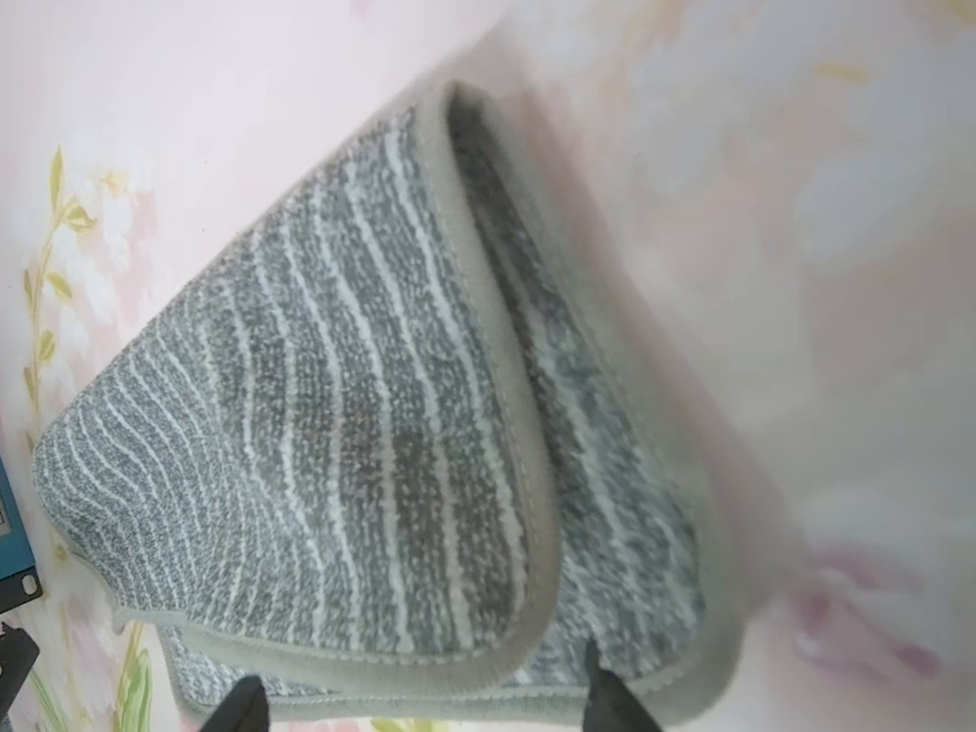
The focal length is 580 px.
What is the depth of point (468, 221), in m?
0.115
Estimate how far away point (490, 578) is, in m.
0.126
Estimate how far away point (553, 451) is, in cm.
12.0
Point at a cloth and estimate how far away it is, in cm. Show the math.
Position in the image: (357, 478)
Edge pixels: (233, 242), (501, 714)
Size in the image = sqrt((501 - 233)**2 + (714 - 242)**2) = 543 px
Physical size ~ 13.3 cm
Depth = focal length * physical size / size in the image = 580 * 13.3 / 543 = 14.2 cm
